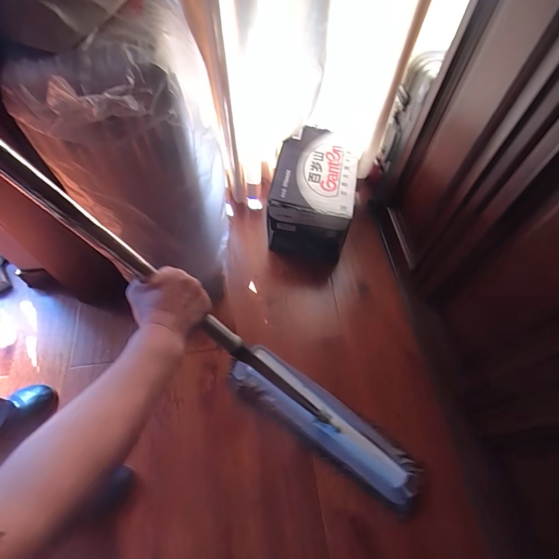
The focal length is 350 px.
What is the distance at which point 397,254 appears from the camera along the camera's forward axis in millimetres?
1164

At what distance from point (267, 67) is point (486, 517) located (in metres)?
1.381

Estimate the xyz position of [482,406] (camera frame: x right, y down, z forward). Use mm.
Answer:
(484, 303, 826)

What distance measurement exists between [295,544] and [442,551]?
1.069ft

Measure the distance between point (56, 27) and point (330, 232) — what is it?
2.619ft

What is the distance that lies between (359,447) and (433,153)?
0.874 m

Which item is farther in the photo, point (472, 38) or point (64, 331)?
point (64, 331)

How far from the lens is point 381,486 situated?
0.878 m

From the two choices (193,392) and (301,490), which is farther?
(193,392)

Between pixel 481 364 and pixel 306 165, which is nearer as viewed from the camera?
pixel 481 364

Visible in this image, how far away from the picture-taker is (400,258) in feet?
3.781

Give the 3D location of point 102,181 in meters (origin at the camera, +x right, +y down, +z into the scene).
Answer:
(-0.330, -0.183, 0.647)

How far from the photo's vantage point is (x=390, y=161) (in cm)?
119.2

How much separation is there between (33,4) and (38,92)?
0.108 meters

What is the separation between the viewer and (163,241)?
781 millimetres

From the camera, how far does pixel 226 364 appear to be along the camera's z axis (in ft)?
3.358

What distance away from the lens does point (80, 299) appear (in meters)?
1.112

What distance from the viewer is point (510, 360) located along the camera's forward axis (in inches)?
30.14

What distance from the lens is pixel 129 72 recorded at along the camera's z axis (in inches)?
19.86

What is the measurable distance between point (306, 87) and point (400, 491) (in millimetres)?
1163

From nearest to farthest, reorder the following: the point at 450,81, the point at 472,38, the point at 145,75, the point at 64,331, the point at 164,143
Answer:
the point at 145,75 < the point at 164,143 < the point at 472,38 < the point at 450,81 < the point at 64,331

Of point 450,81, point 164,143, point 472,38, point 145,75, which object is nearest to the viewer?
point 145,75

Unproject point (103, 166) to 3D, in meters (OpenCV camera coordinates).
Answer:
(-0.320, -0.206, 0.632)
